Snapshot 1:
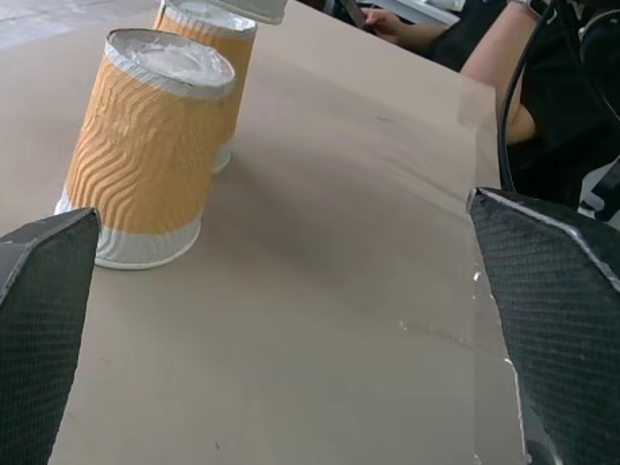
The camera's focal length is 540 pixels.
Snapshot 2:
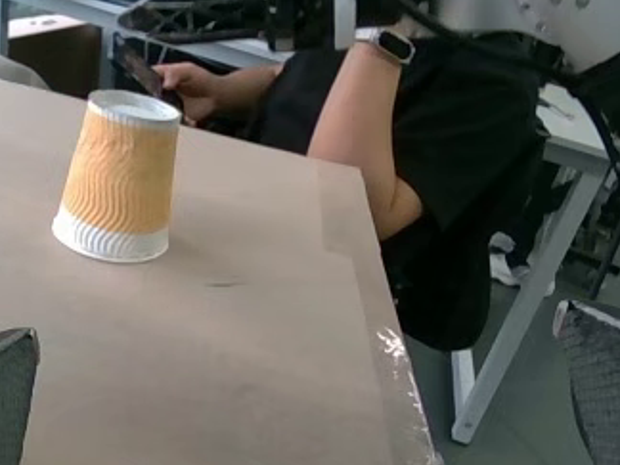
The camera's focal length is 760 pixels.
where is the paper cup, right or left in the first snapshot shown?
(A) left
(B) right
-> A
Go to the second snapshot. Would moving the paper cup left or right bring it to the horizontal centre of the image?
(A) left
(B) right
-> B
